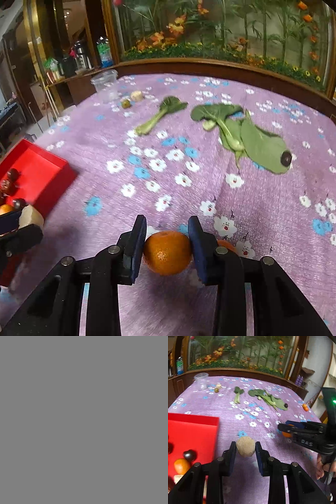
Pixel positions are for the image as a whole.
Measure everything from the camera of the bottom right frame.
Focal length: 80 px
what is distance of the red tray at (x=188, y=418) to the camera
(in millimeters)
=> 170 mm.
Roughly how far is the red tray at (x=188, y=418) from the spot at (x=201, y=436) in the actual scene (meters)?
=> 0.069 m.
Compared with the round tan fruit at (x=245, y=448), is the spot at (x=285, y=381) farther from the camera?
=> Yes.
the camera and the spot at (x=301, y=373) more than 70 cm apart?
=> Yes.
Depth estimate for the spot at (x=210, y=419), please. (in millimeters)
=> 187 mm.
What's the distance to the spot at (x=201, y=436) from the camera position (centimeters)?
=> 16.7 cm.
